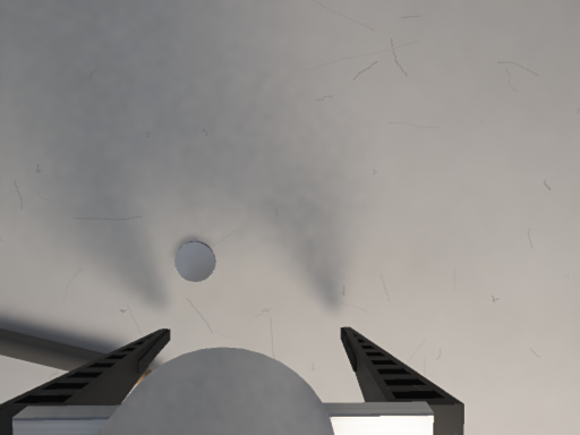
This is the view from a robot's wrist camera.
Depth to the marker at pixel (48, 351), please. 174 mm
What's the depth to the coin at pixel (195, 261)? 179 mm
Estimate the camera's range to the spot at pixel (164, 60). 173 mm
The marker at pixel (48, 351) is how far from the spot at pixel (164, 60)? 179 mm
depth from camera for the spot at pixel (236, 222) 179 mm
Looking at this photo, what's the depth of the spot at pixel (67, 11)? 172 mm
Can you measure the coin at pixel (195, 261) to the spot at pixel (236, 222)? 33 mm
